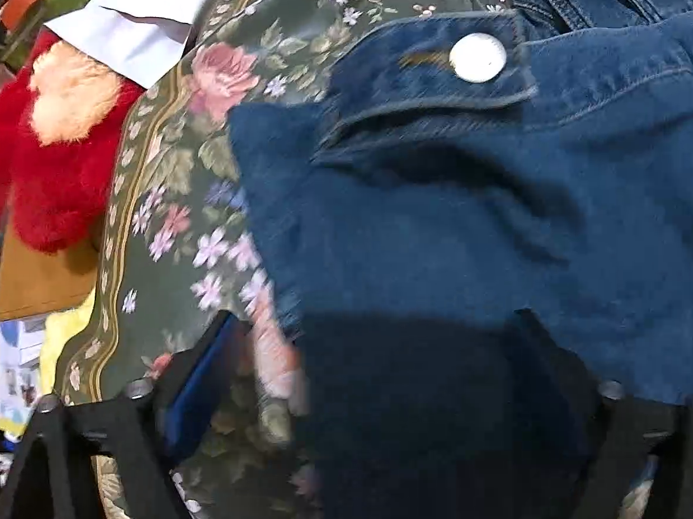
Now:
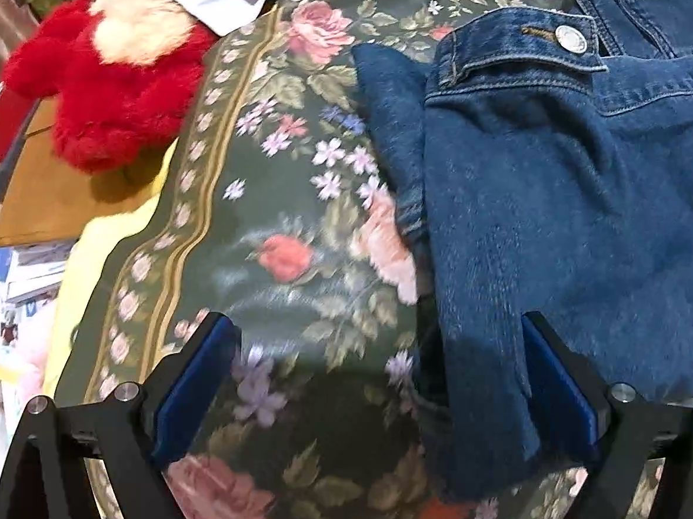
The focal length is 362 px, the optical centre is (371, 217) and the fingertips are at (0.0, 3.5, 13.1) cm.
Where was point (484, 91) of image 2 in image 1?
[366, 150]
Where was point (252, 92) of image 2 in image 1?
[147, 178]
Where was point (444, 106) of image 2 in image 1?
[329, 167]
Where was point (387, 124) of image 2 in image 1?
[255, 215]
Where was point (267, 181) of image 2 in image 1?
[154, 291]
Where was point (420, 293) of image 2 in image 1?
[313, 405]
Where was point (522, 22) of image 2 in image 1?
[405, 47]
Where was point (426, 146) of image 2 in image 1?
[302, 232]
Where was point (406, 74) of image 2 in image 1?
[283, 137]
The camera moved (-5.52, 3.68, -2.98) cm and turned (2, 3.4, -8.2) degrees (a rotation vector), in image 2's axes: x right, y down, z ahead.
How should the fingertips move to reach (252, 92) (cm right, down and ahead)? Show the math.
Match in image 1: (147, 178)
Lens distortion: too large to triangulate
Estimated depth ≈ 18.3 cm
Right of the camera ≈ -6.6 cm
Down from the camera ≈ -6.9 cm
From the fingertips = (right, down, depth) − fingertips = (-6.6, -6.9, 18.3) − (0.0, 3.5, 13.1) = (-6.6, -10.4, 5.2) cm
Is that point where the fingertips would close? no
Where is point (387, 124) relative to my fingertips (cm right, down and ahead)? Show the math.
Match in image 1: (255, 215)
Lens distortion: small
Without the rotation = (255, 215) rotated by (-2, -3.4, 8.2) degrees = (232, 209)
Shift in x = 232 − 387 = -155 px
Pixels from centre = 232 − 371 = -139 px
Depth = (focal length × move right − pixels from centre × move ahead) / shift = (362 × (-5.52) − (-139) × (-2.98)) / (-155) = (-1998.24 − 414.22) / (-155) = -2412.46 / (-155) = 15.6 cm
Right of the camera = (x − centre x) × depth / focal length = (387 − 371) × 15.6 / 362 = 0.7 cm
Down from the camera = (y − centre y) × depth / focal length = (124 − 217) × 15.6 / 362 = -4.0 cm
From the fingertips = (right, down, depth) − fingertips = (0.7, -4.0, 15.6) − (0.0, 3.5, 13.1) = (0.7, -7.5, 2.5) cm
Is that point where the fingertips would close? no
